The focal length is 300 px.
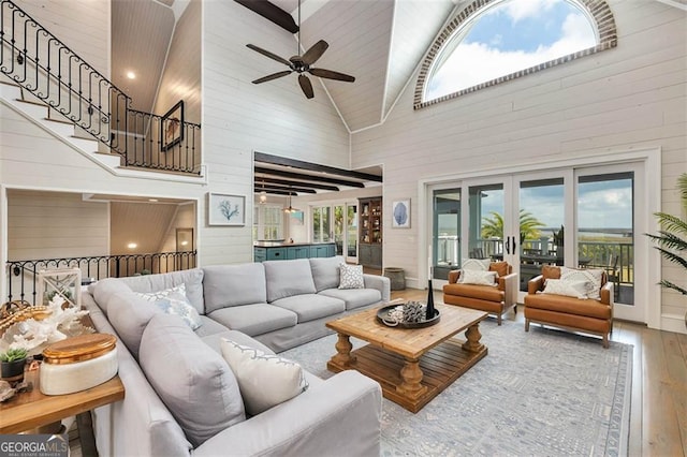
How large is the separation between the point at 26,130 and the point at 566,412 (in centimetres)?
599

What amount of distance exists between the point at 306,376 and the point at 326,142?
599 centimetres

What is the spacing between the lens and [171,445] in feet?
2.99

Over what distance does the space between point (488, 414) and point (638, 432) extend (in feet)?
2.95

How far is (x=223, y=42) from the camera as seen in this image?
17.3 feet

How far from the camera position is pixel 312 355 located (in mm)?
2998

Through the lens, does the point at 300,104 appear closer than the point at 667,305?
No

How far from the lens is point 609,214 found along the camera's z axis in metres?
4.23

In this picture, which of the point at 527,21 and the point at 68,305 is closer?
the point at 68,305

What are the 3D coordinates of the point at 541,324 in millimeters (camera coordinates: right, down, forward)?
(2433, 1180, 3691)

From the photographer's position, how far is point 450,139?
564 centimetres

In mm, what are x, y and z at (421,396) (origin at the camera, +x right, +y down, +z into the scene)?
(564, 1218, 2178)

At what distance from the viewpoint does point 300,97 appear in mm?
6414

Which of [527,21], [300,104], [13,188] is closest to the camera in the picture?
[13,188]

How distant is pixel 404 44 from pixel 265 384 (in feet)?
20.1

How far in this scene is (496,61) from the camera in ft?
17.0

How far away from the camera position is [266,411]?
3.93ft

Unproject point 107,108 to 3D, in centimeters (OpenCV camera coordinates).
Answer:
(-425, -216, 542)

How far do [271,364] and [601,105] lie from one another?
5.33m

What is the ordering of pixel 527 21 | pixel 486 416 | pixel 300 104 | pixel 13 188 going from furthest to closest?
1. pixel 300 104
2. pixel 527 21
3. pixel 13 188
4. pixel 486 416

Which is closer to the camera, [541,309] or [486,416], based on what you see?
[486,416]

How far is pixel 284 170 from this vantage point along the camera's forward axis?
7195 mm

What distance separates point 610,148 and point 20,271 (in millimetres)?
8634
